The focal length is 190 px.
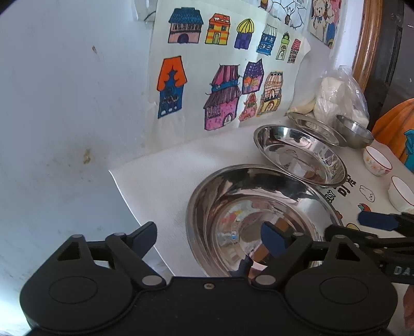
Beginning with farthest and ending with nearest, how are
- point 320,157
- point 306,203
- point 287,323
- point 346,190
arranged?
point 320,157, point 346,190, point 306,203, point 287,323

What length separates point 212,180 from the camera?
197 millimetres

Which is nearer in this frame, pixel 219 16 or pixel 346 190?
pixel 219 16

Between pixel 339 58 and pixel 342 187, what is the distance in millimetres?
599

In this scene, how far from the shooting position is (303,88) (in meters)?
0.453

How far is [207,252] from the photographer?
144 mm

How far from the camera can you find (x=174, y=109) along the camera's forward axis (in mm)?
248

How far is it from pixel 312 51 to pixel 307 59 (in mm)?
39

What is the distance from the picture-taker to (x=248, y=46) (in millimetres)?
252

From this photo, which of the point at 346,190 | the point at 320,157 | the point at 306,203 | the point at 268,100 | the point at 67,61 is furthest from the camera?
the point at 268,100

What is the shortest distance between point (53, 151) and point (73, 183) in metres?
0.054

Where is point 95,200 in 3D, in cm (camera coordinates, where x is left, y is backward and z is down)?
(16.1, -24.0, 3.2)

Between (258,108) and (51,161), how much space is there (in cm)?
36.3

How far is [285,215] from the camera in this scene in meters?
0.199

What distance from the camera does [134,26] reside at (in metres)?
0.142

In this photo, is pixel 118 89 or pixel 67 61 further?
pixel 118 89

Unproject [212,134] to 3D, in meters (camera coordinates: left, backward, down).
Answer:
(-0.006, -0.319, -0.072)

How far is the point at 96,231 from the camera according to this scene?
27.0cm

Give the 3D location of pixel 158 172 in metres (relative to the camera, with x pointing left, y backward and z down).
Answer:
(0.062, -0.234, -0.007)

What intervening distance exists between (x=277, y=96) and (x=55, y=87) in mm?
410

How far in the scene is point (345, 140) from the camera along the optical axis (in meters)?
0.371

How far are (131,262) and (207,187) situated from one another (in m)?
0.128

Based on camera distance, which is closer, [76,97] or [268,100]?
[76,97]
